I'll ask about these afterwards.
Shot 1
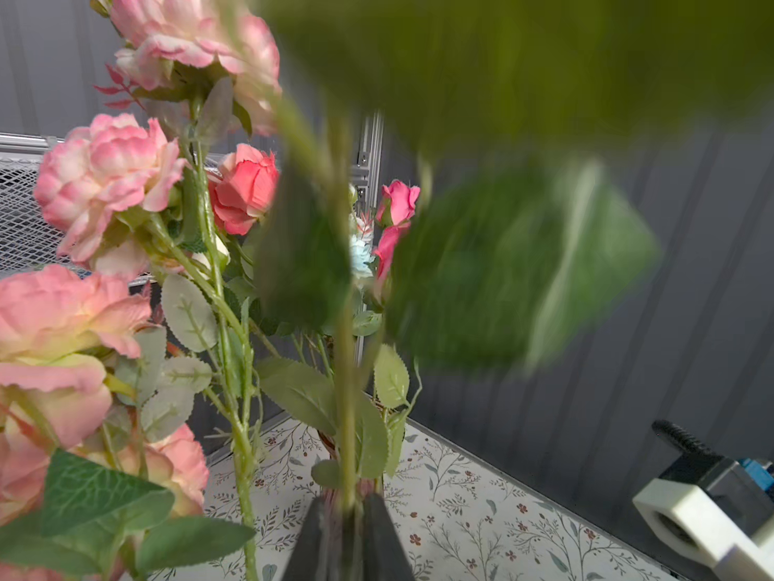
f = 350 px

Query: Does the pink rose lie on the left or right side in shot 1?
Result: Left.
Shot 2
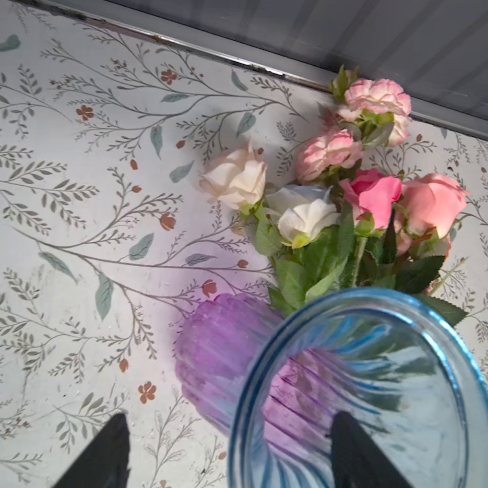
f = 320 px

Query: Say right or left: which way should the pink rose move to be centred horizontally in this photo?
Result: Left.
